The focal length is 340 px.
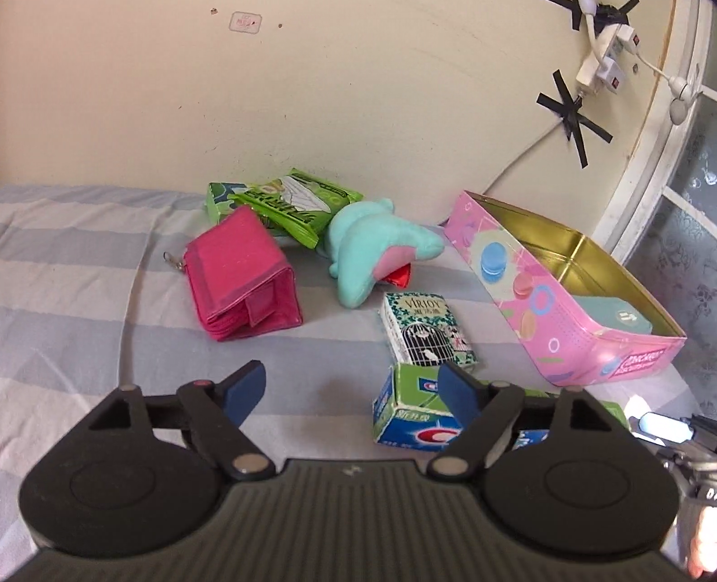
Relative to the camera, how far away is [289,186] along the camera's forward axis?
1.027ft

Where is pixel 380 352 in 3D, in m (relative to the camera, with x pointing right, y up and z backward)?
(0.016, -0.044, -0.236)

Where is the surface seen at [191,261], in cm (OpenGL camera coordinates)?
(-12.3, 2.2, -22.8)

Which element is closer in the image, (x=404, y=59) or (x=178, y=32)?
(x=178, y=32)

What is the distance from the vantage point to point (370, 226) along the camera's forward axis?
0.820ft

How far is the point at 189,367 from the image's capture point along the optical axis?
0.578 feet

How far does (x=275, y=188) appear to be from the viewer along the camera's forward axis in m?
0.299

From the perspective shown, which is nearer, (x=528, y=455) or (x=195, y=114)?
(x=528, y=455)

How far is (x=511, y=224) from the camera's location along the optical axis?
19.37 inches

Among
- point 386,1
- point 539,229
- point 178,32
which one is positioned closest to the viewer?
point 178,32

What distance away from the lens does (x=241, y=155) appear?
35.4 centimetres

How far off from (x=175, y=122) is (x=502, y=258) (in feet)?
1.287

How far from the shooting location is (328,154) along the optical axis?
384 mm

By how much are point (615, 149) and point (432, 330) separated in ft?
1.970

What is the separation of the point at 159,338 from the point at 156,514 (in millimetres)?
169

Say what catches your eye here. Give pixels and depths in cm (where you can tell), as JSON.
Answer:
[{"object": "cream wall", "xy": [313, 88], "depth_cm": 32.6}, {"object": "taped white cable", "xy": [521, 159]}, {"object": "toothpaste box", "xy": [412, 412], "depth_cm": 16.0}, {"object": "patterned Virjoy pack", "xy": [426, 331], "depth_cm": 23.4}]

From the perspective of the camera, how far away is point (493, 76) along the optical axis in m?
0.356

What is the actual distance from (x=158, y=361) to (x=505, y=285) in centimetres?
31.7
